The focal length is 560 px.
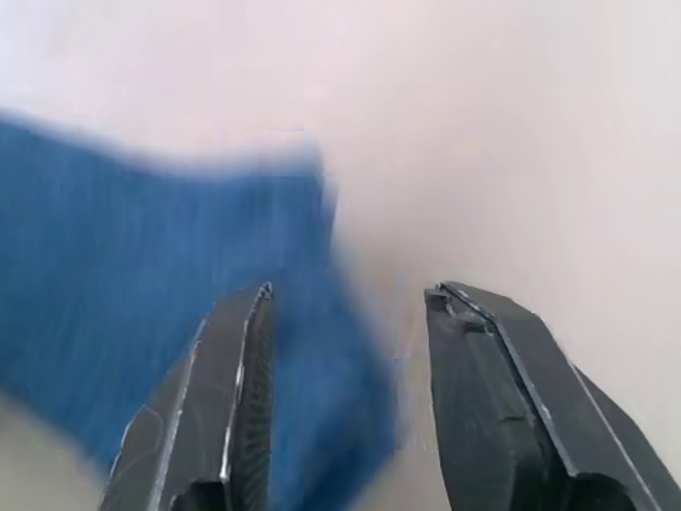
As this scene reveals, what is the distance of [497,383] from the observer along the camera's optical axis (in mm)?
69

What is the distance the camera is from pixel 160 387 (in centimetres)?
6.8

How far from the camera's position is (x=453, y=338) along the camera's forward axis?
83mm

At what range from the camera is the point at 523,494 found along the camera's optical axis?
2.47 inches

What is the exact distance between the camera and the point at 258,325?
85 mm

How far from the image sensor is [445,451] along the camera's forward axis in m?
0.085

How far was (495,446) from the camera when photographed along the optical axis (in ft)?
0.219

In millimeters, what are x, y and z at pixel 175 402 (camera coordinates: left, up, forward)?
(19, -17, 66)

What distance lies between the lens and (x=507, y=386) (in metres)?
0.069

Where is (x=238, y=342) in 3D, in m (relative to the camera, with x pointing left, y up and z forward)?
(0.013, -0.011, 0.074)

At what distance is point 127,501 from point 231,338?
2.4 centimetres

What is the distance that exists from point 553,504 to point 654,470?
1.1cm

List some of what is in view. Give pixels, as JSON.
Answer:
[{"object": "sock", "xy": [63, 274]}]
